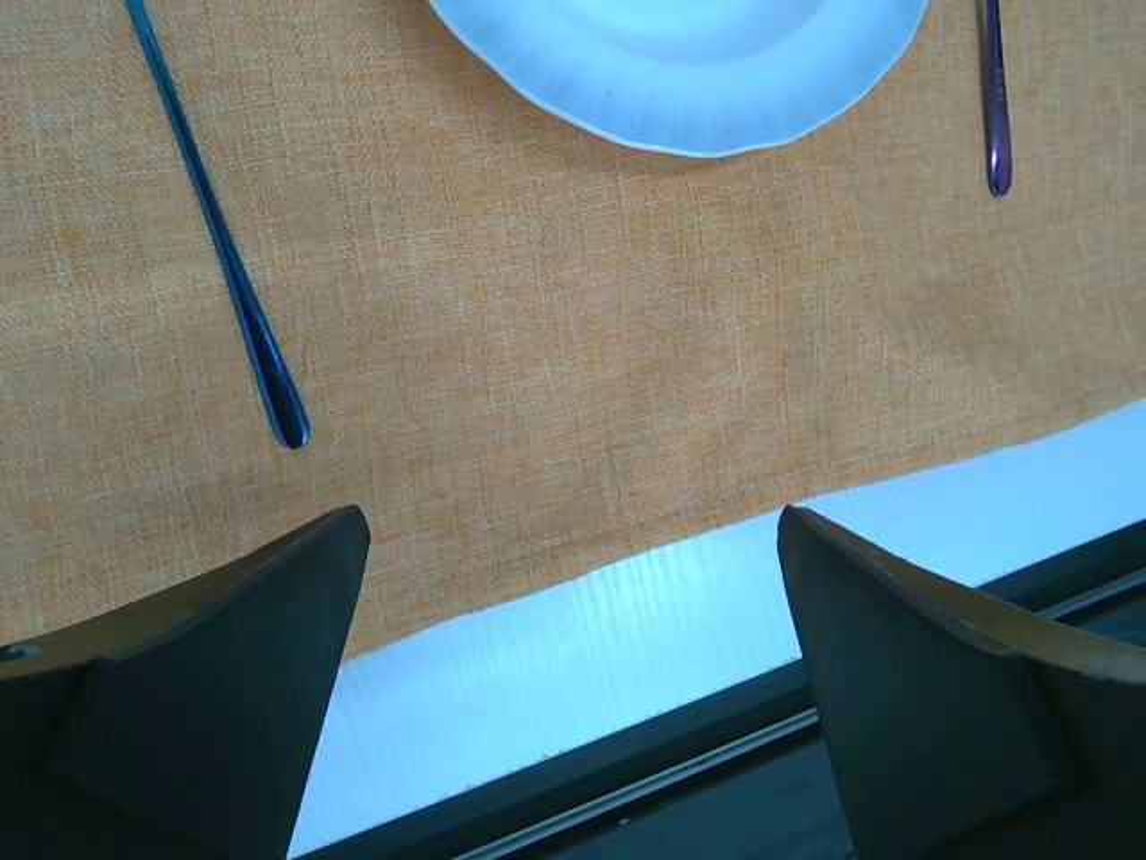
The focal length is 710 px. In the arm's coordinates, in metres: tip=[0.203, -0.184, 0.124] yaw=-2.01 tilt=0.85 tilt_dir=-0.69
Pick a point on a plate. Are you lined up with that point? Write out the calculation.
Plate: pixel (706, 79)
Going straight down, the gripper lands at: (492, 467)
Gap right in the image ≈ 0.068 m
Gap up in the image ≈ 0.131 m
Image right, in the arm's axes = (cos(yaw), sin(yaw)) = (cos(-2.01), sin(-2.01)) = (-0.425, -0.905)
Image up, in the arm's axes = (-sin(yaw), cos(yaw)) = (0.905, -0.425)
Move = gap right × image right + gap up × image up = 0.068 × (-0.425, -0.905) + 0.131 × (0.905, -0.425) = (0.090, -0.117) m
Goal = tip + move = (0.203, -0.184) + (0.090, -0.117) = (0.293, -0.301) m
Length of the move = √(0.090² + (-0.117)²) = 0.148 m
Lined up (within 0.02 m)? 0.148 ≥ 0.02, so no
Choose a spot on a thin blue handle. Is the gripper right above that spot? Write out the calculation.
Thin blue handle: pixel (276, 386)
Going straight down, the gripper lands at: (492, 467)
Gap right in the image ≈ -0.071 m
Gap up in the image ≈ 0.029 m
Image right, in the arm's axes = (cos(yaw), sin(yaw)) = (cos(-2.01), sin(-2.01)) = (-0.425, -0.905)
Image up, in the arm's axes = (-sin(yaw), cos(yaw)) = (0.905, -0.425)
Move = gap right × image right + gap up × image up = -0.071 × (-0.425, -0.905) + 0.029 × (0.905, -0.425) = (0.056, 0.052) m
Goal = tip + move = (0.203, -0.184) + (0.056, 0.052) = (0.259, -0.132) m
Length of the move = √(0.056² + 0.052²) = 0.076 m
Lined up (within 0.02 m)? 0.076 ≥ 0.02, so no
